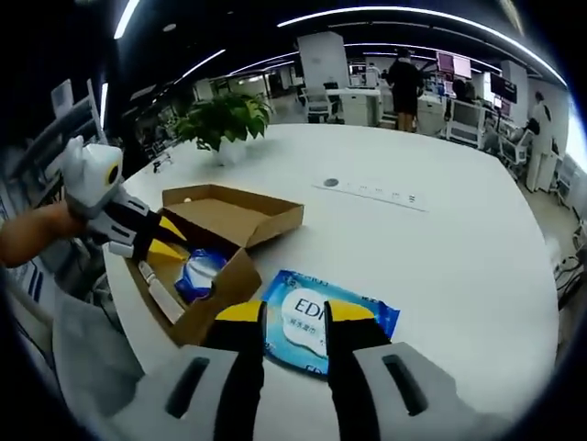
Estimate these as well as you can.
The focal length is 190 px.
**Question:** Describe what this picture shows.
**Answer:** A wide-angle view of an office where grippers with yellow tips are at a white table holding an open cardboard box, a blue packet and a potted plant, with people and desks in the background.

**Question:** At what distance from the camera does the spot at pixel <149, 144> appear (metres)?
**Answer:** Close to 4.086 metres.

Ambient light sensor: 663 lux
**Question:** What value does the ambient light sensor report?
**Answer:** 663 lux

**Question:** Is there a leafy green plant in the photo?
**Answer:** Yes, there is a leafy green plant near the back left of the table.

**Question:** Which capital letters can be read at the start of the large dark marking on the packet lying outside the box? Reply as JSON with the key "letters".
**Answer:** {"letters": "EDI"}

